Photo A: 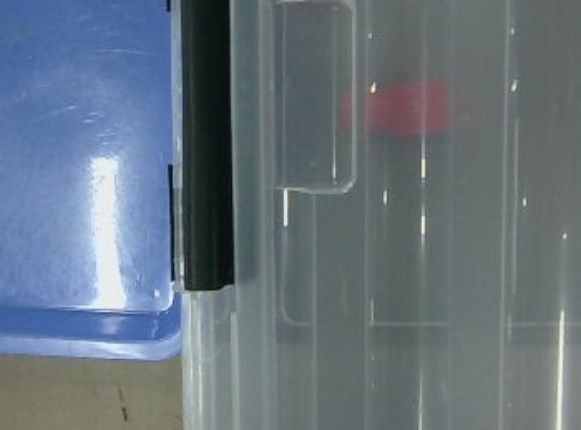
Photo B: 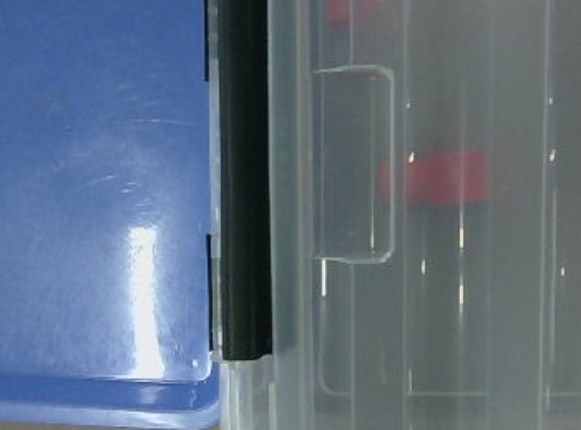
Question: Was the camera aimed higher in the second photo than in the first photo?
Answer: yes

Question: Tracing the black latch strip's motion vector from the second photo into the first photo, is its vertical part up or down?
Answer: up

